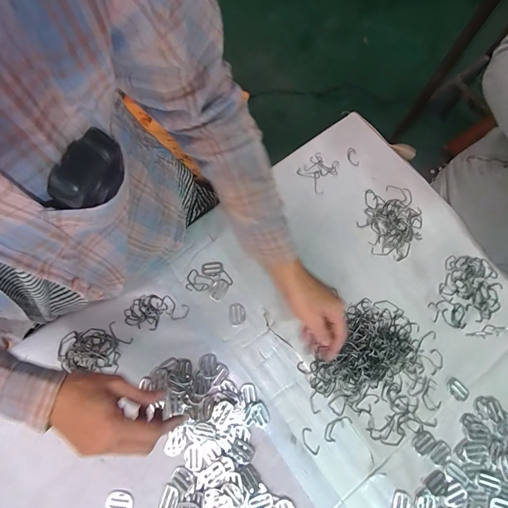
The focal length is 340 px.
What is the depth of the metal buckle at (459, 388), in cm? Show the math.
Endpoints: (448, 379), (466, 399)
Actual span ≈ 4.0 cm
Span in pixels = √((466 − 448)² + (399 − 379)²) = 27 px
Depth = focal length × actual span / span in pixels = 340 × 4.0 / 27 = 50.4 cm
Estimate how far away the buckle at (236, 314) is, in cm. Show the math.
Endpoints: (237, 303), (237, 326)
Actual span ≈ 3.7 cm
Span in pixels = 326 − 303 = 23 px
Depth = focal length × actual span / span in pixels = 340 × 3.7 / 23 = 54.7 cm
